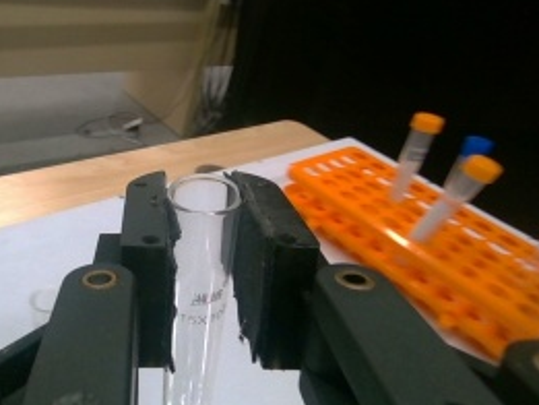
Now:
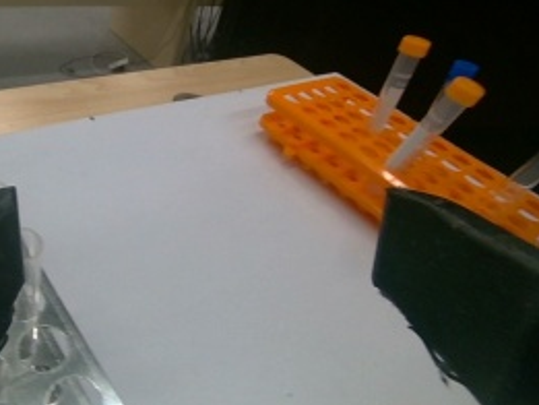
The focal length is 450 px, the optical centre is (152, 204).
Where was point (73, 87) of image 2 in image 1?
[100, 164]
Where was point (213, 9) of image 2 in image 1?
[223, 68]
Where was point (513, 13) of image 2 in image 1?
[516, 70]
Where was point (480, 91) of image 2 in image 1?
[497, 168]
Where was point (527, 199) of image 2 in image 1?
out of view
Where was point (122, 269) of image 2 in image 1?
hidden
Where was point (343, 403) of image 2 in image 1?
out of view
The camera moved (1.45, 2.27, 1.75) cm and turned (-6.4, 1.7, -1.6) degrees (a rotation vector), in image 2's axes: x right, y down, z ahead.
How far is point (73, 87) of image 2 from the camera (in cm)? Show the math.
In image 1: (100, 164)
Lens distortion: small
With the camera's turn undone = (100, 164) rotated by (6.4, -1.7, 1.6) degrees = (87, 111)
Shift in y = 111 - 87 = 24 px
Pixels from centre = 111 - 204 = -93 px
Depth = (focal length · move down - pixels from centre · move ahead) / shift = (450 · 2.27 - (-93) · 1.75) / 24 = (1021.5 - (-162.75)) / 24 = 1184.25 / 24 = 49.3 cm
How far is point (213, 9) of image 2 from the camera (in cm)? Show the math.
In image 1: (223, 68)
Lens distortion: small
With the camera's turn undone = (223, 68) rotated by (6.4, -1.7, 1.6) degrees = (217, 14)
Shift in y = 14 - 9 = 5 px, too small to triangulate
Estimated depth ≈ 183.5 cm
